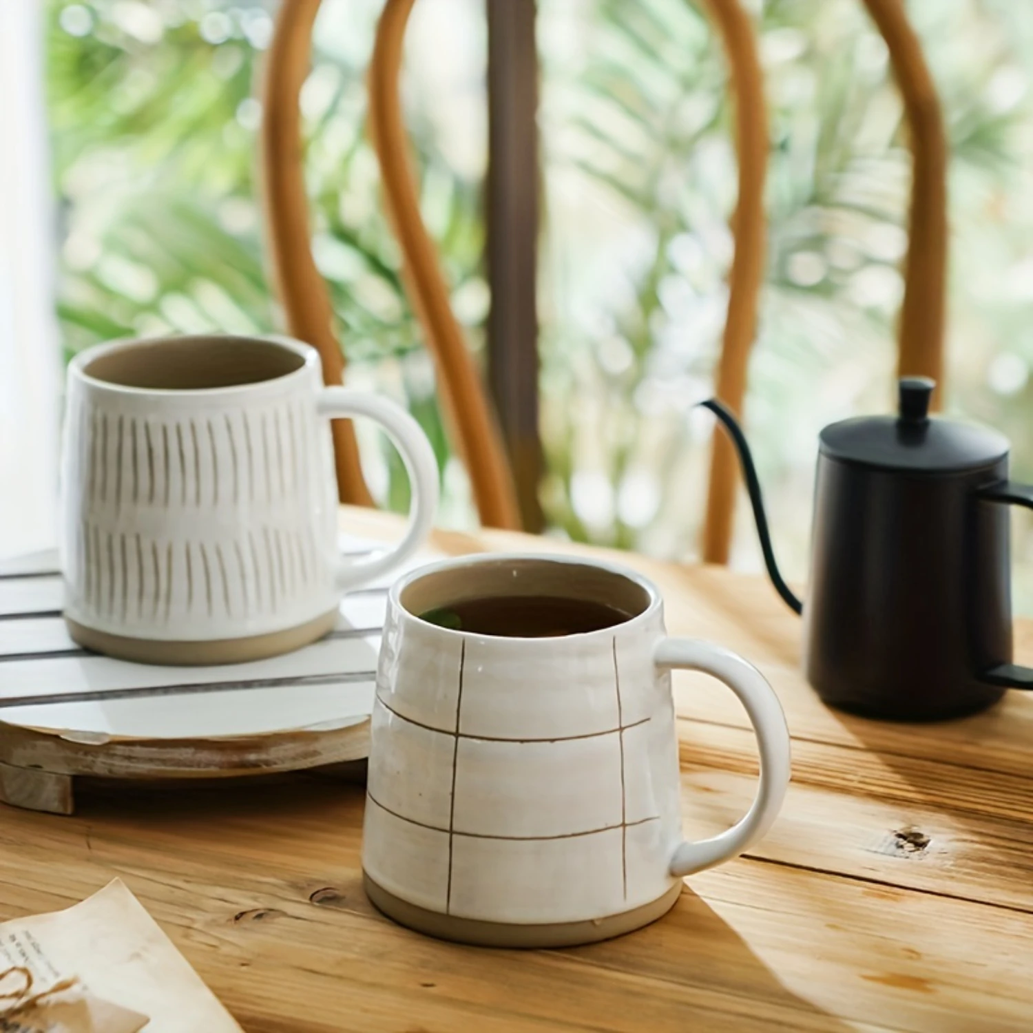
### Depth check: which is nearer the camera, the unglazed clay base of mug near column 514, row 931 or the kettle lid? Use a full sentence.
In this photo, of the unglazed clay base of mug near column 514, row 931 and the kettle lid, the one closer to the camera is the unglazed clay base of mug.

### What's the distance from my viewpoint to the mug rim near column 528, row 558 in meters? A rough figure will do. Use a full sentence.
The camera sees the mug rim near column 528, row 558 at a depth of 0.76 m.

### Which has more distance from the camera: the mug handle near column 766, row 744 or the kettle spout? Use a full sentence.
Seen from the camera, of the kettle spout and the mug handle near column 766, row 744 the further one is the kettle spout.

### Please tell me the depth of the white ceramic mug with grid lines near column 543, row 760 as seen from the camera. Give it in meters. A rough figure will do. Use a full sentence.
The z-distance from the camera to the white ceramic mug with grid lines near column 543, row 760 is 0.69 m.

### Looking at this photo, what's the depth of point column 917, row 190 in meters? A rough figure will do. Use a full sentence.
From the viewpoint of this photo, point column 917, row 190 is 1.14 m away.

